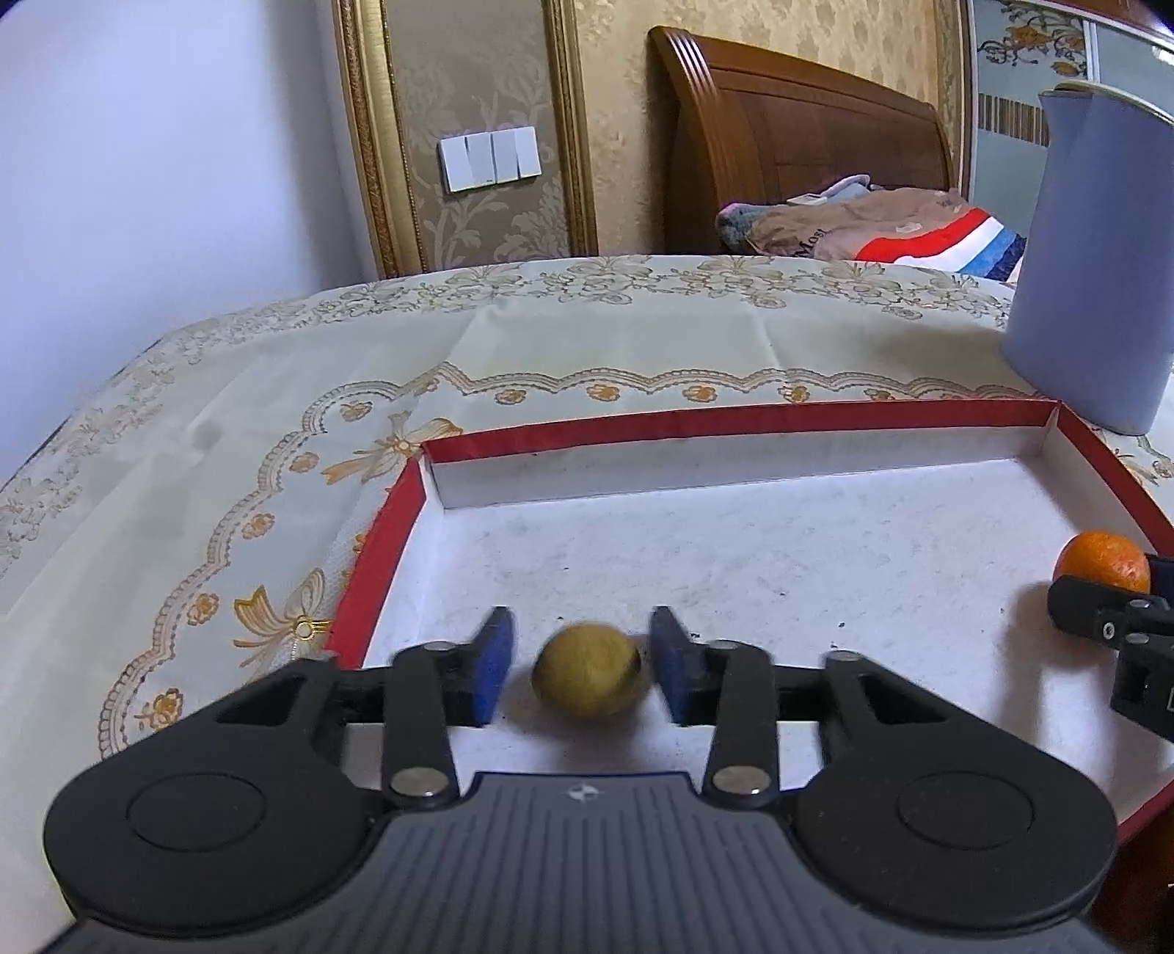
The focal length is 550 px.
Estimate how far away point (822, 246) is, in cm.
84.2
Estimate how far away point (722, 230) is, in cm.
96.3
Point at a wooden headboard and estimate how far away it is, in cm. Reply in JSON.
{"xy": [768, 127], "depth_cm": 101.9}
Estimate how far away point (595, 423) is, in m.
0.21
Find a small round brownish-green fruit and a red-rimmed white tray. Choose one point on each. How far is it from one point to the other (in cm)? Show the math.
Small round brownish-green fruit: pixel (585, 674), depth ~ 13.3 cm
Red-rimmed white tray: pixel (902, 534), depth ~ 19.4 cm
Offset across the image ~ 13.2 cm
Depth offset = 19.4 - 13.3 = 6.1 cm
Distance = sqrt(offset across the image**2 + depth offset**2) = sqrt(13.2**2 + 6.1**2) = 14.5 cm
